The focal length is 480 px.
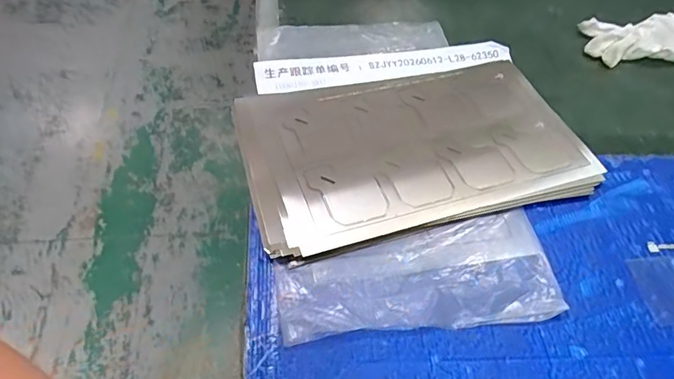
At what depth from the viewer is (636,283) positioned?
0.392m

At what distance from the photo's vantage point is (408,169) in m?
0.438

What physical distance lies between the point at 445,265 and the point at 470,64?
279 millimetres

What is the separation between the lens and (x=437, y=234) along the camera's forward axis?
1.318 ft

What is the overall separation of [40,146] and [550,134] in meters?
1.487

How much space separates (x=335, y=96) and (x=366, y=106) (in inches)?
1.40

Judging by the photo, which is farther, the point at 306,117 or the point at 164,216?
the point at 164,216

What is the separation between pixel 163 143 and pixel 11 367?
1.345 m

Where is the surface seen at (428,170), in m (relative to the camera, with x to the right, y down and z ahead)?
(0.083, -0.017, 0.440)

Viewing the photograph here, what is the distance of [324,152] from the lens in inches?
17.32

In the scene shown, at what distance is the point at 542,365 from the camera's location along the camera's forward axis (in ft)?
1.144

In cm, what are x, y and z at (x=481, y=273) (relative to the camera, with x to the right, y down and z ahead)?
(11.4, 6.6, 38.0)

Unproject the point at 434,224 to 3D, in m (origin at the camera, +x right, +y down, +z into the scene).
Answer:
(0.082, 0.029, 0.407)

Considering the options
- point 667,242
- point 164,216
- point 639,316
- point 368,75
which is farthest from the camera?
point 164,216

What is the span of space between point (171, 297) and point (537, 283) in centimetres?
94.7

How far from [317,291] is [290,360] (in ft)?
0.178

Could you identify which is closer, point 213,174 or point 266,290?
point 266,290

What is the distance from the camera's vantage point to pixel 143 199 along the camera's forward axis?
1.398 metres

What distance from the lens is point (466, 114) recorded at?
1.624 ft

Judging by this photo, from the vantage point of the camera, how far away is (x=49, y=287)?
113.8 centimetres

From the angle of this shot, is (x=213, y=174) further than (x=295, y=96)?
Yes

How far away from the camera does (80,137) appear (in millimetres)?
1506

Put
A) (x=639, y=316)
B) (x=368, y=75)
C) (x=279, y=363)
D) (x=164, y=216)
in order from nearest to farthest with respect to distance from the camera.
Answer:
(x=279, y=363)
(x=639, y=316)
(x=368, y=75)
(x=164, y=216)
